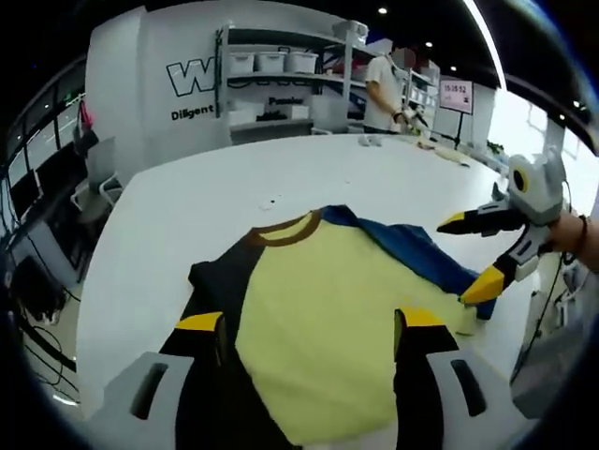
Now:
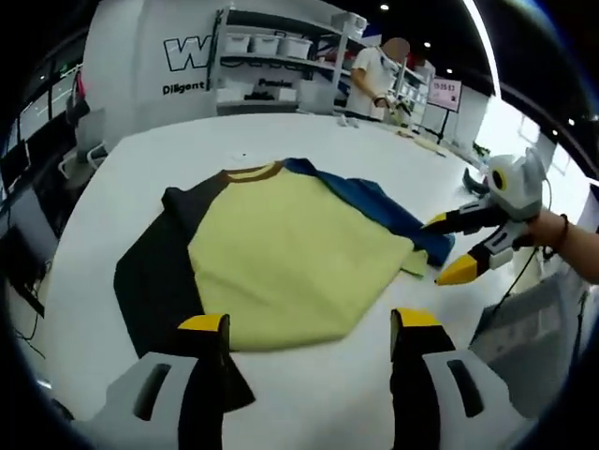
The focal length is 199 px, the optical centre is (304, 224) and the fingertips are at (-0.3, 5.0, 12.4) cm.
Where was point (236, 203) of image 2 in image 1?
[276, 275]
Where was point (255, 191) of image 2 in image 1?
[294, 256]
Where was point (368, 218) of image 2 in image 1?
[418, 277]
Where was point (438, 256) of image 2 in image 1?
[487, 310]
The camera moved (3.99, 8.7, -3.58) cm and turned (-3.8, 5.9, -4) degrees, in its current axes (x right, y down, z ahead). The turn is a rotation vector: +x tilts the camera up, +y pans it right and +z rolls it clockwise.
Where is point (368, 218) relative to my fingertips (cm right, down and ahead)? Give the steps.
Same point in image 1: (418, 277)
Lens distortion: too large to triangulate
Estimated depth ≈ 33.0 cm
Right of the camera ≈ 11.1 cm
Down from the camera ≈ -1.0 cm
From the fingertips = (right, down, depth) - fingertips = (11.1, -1.0, 33.0) - (-0.3, 5.0, 12.4) = (11.4, -6.0, 20.6) cm
Would the fingertips close on that exact spot? no
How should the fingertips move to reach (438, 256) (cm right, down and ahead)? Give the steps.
Same point in image 1: (487, 310)
Lens distortion: too large to triangulate
Estimated depth ≈ 25.7 cm
Right of the camera ≈ 21.1 cm
Down from the camera ≈ 5.0 cm
From the fingertips = (right, down, depth) - fingertips = (21.1, 5.0, 25.7) - (-0.3, 5.0, 12.4) = (21.4, 0.0, 13.3) cm
Would the fingertips close on that exact spot? no
